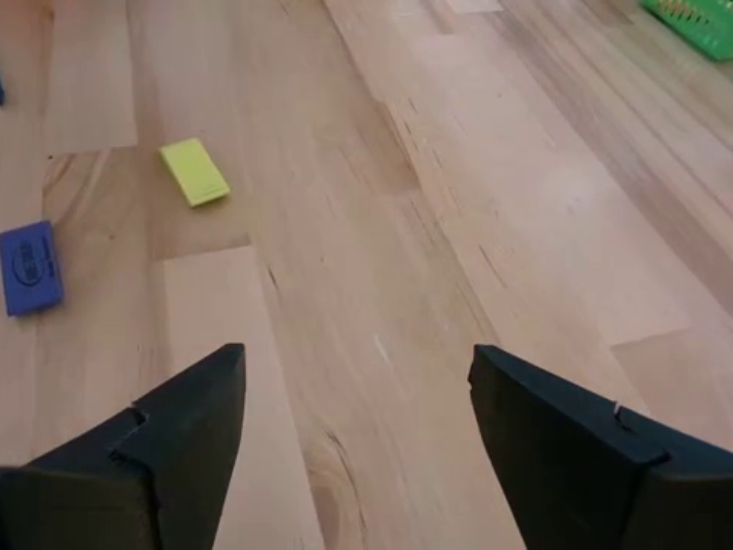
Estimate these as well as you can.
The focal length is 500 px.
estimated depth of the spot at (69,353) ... 7 inches.
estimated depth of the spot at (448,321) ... 9 inches.
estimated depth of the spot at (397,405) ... 8 inches.
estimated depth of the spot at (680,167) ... 12 inches.
